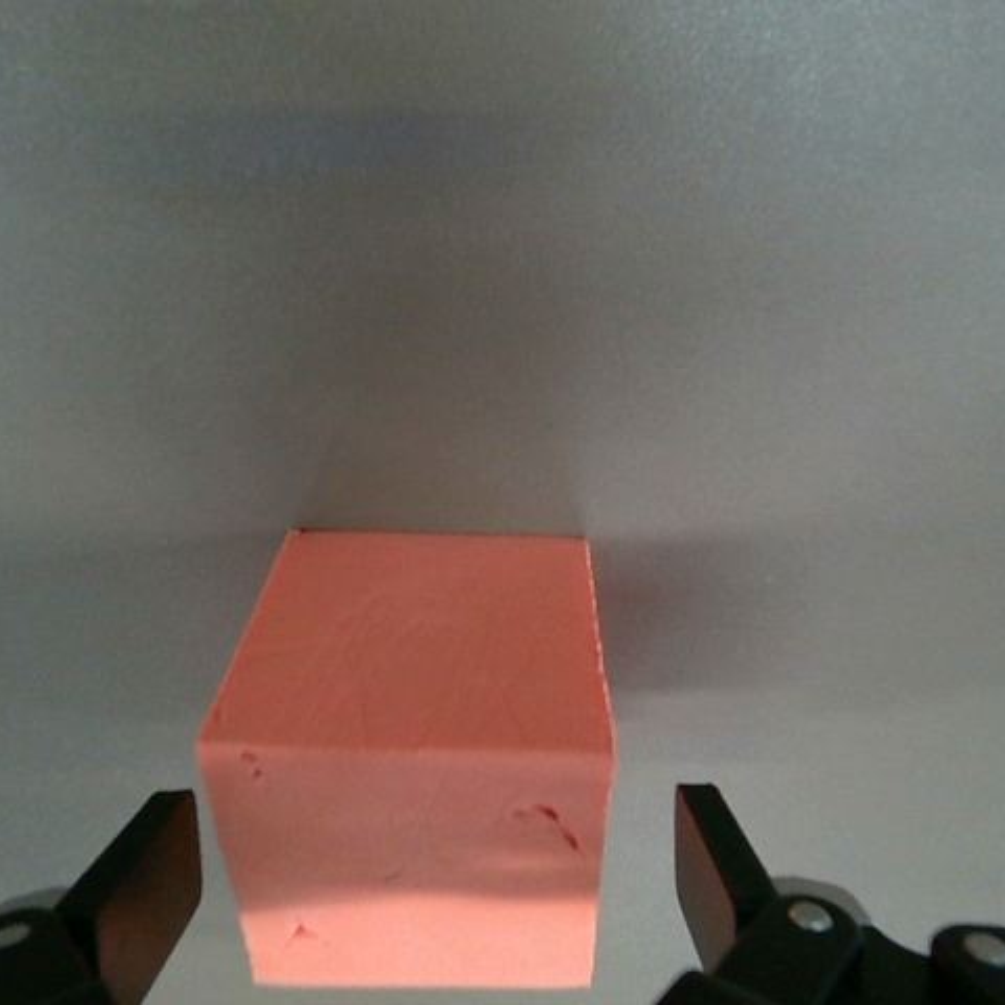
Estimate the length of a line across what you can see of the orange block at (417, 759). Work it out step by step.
True size ≈ 6.2 cm
Edges: (199, 757), (612, 762)
Size in the image = √((612 - 199)² + (762 - 757)²) = 413 px
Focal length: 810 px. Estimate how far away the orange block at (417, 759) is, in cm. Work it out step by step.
Depth = focal length · true size / size in the image = 810 · 6.2 / 413 = 12.2 cm
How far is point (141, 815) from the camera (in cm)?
13.6
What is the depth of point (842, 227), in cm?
14.3
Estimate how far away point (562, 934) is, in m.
0.140
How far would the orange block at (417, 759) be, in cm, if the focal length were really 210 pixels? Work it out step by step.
Depth = focal length · true size / size in the image = 210 · 6.2 / 413 = 3.2 cm
